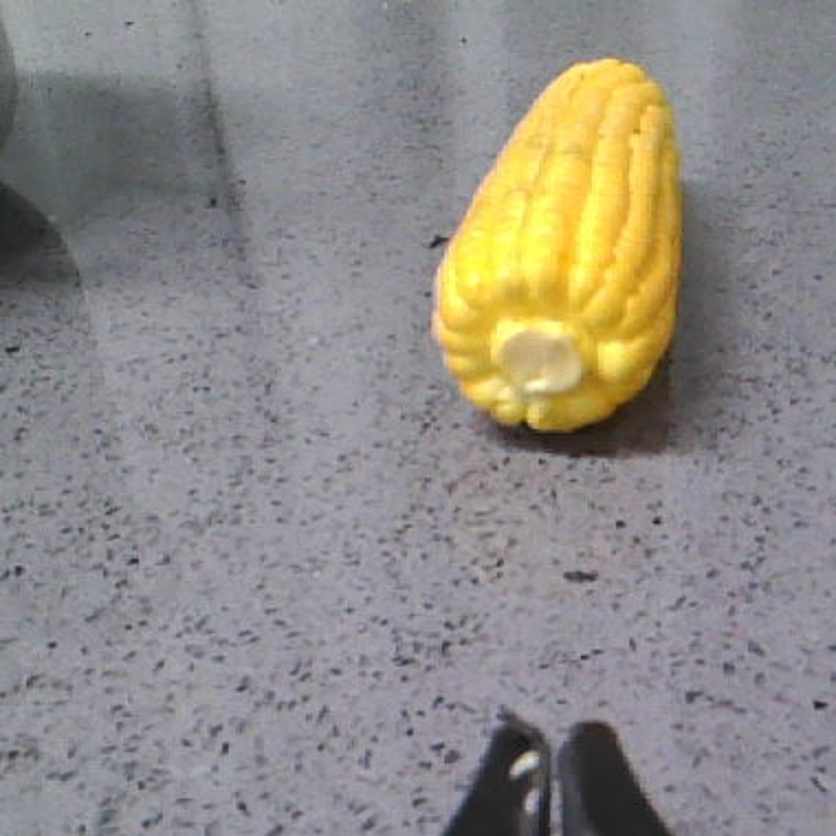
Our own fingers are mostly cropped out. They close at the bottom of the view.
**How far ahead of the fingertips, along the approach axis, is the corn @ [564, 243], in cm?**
12.1 cm

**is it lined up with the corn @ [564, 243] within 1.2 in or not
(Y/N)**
N

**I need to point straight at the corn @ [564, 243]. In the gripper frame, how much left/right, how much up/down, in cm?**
right: 0.3 cm and up: 4.4 cm

